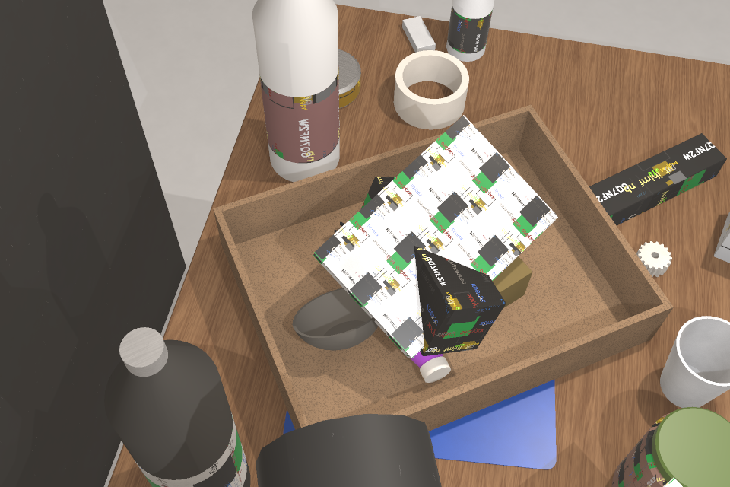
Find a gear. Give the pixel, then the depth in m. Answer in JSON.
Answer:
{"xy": [655, 258], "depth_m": 0.978}

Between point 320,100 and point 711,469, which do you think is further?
point 320,100

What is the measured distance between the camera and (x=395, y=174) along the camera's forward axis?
100.1 cm

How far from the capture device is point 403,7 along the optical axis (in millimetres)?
2491

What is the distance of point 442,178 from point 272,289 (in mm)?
241

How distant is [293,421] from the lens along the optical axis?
2.797 feet

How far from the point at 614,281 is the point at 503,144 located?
0.726ft

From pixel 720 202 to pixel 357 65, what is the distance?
0.488m

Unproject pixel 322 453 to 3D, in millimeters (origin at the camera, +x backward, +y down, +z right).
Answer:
(-468, 117, -24)

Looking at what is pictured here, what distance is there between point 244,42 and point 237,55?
0.057 meters

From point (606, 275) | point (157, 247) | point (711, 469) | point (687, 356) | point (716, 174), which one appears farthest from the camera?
point (157, 247)

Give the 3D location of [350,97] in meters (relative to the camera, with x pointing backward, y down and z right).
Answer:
(-1.093, -0.190, -0.019)

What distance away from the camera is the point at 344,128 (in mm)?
1084

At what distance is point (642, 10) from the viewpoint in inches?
98.57

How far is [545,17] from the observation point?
8.139 feet

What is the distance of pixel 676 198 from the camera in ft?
3.392

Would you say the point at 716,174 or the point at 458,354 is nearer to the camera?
the point at 458,354

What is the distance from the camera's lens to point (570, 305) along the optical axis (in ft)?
3.106
